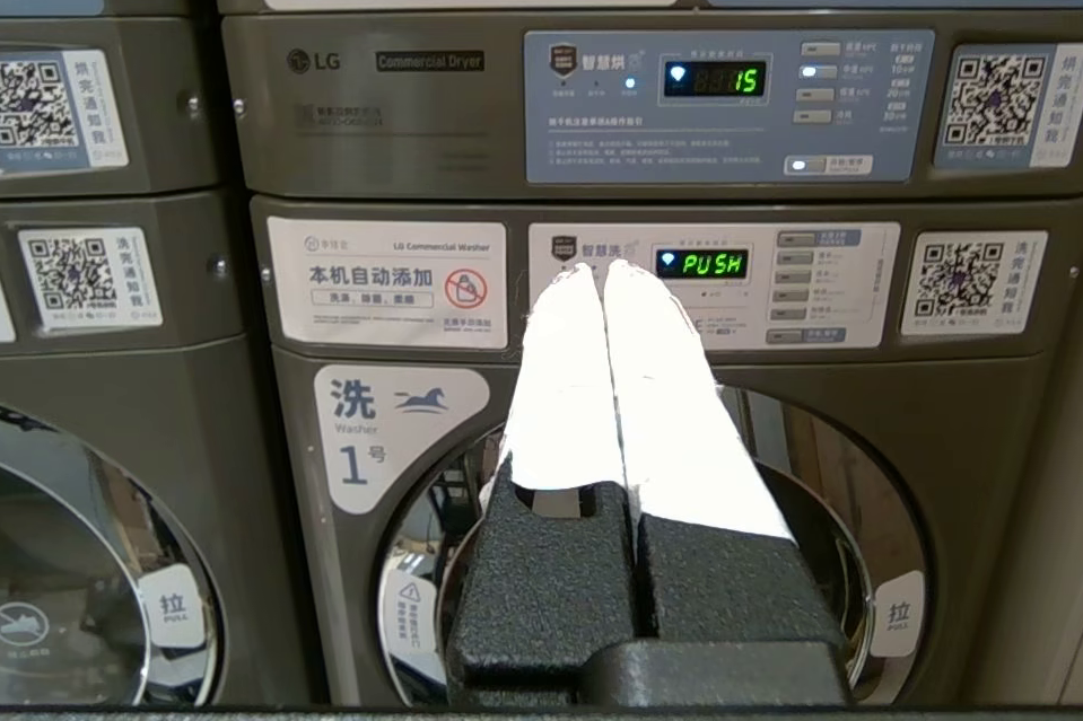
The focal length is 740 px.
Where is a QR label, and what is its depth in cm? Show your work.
Location: (88, 265)
Endpoints: (31, 280), (152, 276)
Apparent size = sqrt((152 - 31)^2 + (280 - 276)^2) = 121 px
Real size: about 9.7 cm
Distance from the camera = focal length * real size / apparent size = 740 * 9.7 / 121 = 59.3 cm
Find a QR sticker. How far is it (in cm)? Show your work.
Location: (996, 90)
Endpoints: (996, 54), (996, 146)
Apparent size = 146 - 54 = 92 px
Real size: about 6.4 cm
Distance from the camera = focal length * real size / apparent size = 740 * 6.4 / 92 = 51.5 cm
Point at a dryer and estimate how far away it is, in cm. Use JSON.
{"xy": [53, 566], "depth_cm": 71.3}
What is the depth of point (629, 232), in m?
0.55
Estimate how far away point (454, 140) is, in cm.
53.3
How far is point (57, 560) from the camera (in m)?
0.71
